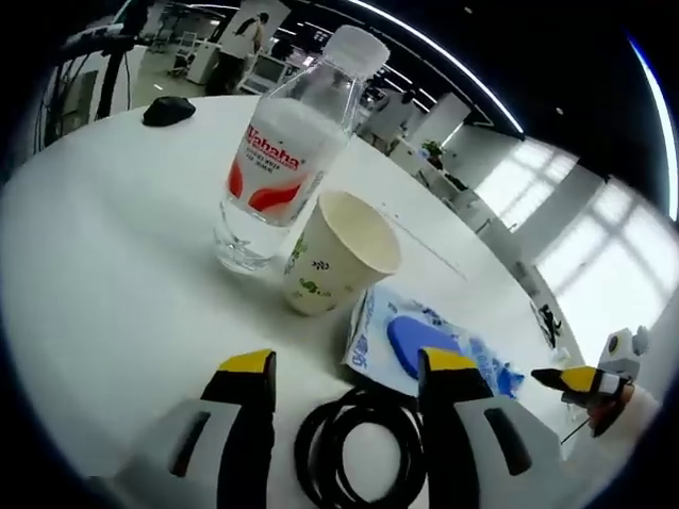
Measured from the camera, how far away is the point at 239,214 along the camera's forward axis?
12.6cm

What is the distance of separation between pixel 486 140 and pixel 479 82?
1984 mm

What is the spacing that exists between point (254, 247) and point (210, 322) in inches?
2.37

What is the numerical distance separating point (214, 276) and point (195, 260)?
0.82 inches

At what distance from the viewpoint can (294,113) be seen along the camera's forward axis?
9.0 centimetres

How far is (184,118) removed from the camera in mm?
245

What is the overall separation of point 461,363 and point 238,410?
0.093 m

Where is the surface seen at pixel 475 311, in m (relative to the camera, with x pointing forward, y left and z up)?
(0.372, -0.264, -0.112)

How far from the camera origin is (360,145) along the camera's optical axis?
2.434 feet

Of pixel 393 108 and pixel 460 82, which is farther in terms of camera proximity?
pixel 460 82

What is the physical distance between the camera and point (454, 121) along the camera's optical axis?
15.121 feet

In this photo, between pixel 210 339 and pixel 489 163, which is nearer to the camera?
pixel 210 339

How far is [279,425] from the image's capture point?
106 millimetres

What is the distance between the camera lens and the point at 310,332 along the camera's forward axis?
6.58 inches

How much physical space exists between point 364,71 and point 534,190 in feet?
12.923

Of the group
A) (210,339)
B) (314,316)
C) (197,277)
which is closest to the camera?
(210,339)

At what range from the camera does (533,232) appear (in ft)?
7.287

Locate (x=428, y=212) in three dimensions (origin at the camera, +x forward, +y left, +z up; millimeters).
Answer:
(627, -264, 125)

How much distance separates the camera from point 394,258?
0.150 m

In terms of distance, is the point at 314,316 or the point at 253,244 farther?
the point at 314,316

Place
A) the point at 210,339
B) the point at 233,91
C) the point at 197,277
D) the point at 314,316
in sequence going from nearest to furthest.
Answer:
1. the point at 210,339
2. the point at 197,277
3. the point at 314,316
4. the point at 233,91

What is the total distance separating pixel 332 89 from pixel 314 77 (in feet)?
0.038

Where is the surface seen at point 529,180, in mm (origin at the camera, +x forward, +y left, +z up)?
(2571, -3121, 1224)
